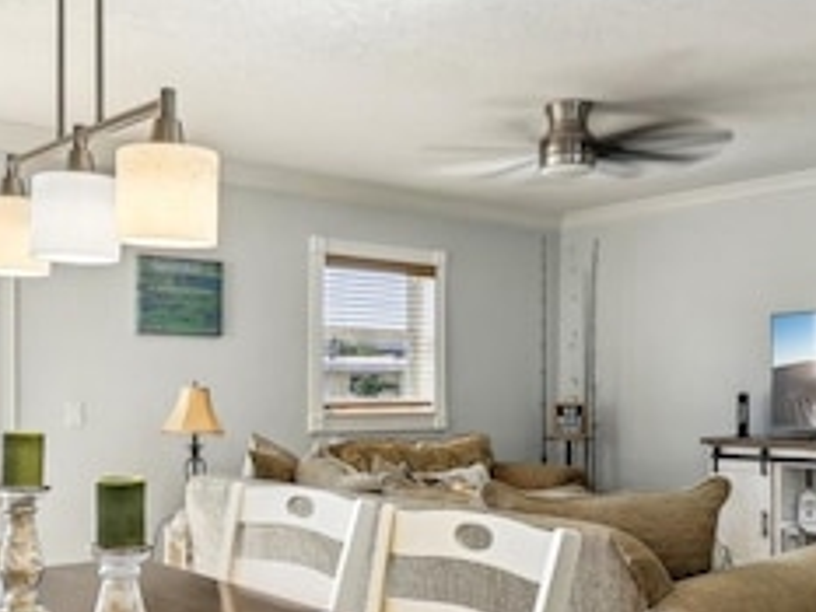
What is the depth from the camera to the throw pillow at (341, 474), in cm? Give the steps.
Opposite edges: (298, 468), (385, 487)
Real size across the view ≈ 34.5 cm
Size in the image = √((385 − 298)² + (487 − 468)²) = 89 px
Focal length ≈ 1020 px
Depth = focal length × real size ÷ size in the image = 1020 × 34.5 ÷ 89 = 395.4 cm
